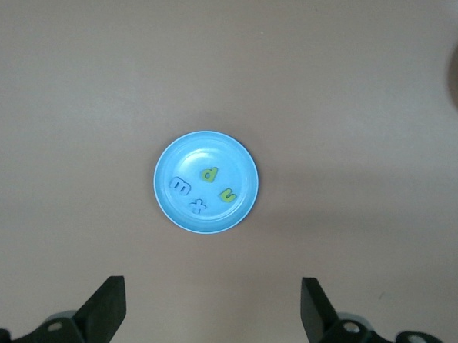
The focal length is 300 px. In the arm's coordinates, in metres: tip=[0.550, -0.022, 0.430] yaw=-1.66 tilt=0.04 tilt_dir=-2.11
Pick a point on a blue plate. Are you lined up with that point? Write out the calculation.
Blue plate: at (206, 178)
Where the gripper would land: (218, 190)
Gap right in the picture ≈ -0.023 m
Gap up in the picture ≈ 0.024 m
Picture right, in the arm's axes = (cos(yaw), sin(yaw)) = (cos(-1.66), sin(-1.66)) = (-0.089, -0.996)
Picture up, in the arm's axes = (-sin(yaw), cos(yaw)) = (0.996, -0.089)
Move = gap right × picture right + gap up × picture up = -0.023 × (-0.089, -0.996) + 0.024 × (0.996, -0.089) = (0.026, 0.021) m
Goal = tip + move = (0.550, -0.022) + (0.026, 0.021) = (0.576, -0.001) m
Distance to move = √(0.026² + 0.021²) = 0.033 m
Lined up (within 0.02 m)? 0.033 ≥ 0.02, so no
